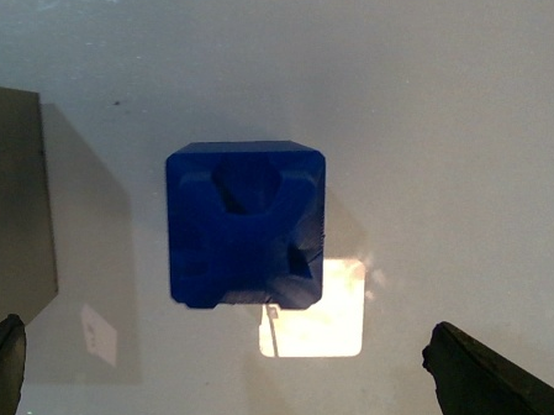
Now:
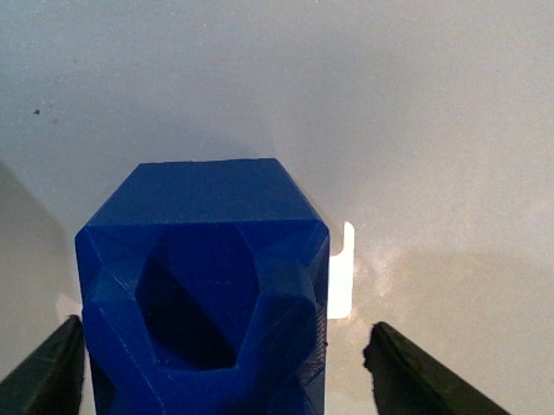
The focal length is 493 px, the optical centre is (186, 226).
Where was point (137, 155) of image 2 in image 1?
[188, 138]
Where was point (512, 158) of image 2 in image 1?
[469, 142]
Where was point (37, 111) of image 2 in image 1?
[116, 103]
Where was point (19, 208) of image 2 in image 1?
[96, 176]
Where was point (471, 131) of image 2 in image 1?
[438, 122]
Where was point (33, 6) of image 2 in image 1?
[117, 28]
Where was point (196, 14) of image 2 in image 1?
[235, 34]
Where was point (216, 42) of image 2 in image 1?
[249, 55]
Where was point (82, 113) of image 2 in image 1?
[148, 105]
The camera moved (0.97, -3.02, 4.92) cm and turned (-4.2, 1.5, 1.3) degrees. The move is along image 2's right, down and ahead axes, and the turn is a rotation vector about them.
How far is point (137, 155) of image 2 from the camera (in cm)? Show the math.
In image 1: (188, 138)
Lens distortion: small
Without the rotation = (188, 138) rotated by (4.2, -1.5, -1.3) degrees = (173, 100)
Shift in y = 100 - 155 = -55 px
Pixels from centre = 100 - 226 = -126 px
Depth = (focal length · move down - pixels from centre · move ahead) / shift = (493 · (-3.02) - (-126) · 4.92) / (-55) = (-1488.86 - (-619.92)) / (-55) = -868.94 / (-55) = 15.8 cm
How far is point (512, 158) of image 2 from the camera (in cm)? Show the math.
In image 1: (469, 142)
Lens distortion: small
Without the rotation = (469, 142) rotated by (4.2, -1.5, -1.3) degrees = (454, 99)
Shift in y = 99 - 158 = -59 px
Pixels from centre = 99 - 226 = -127 px
Depth = (focal length · move down - pixels from centre · move ahead) / shift = (493 · (-3.02) - (-127) · 4.92) / (-59) = (-1488.86 - (-624.84)) / (-59) = -864.02 / (-59) = 14.6 cm
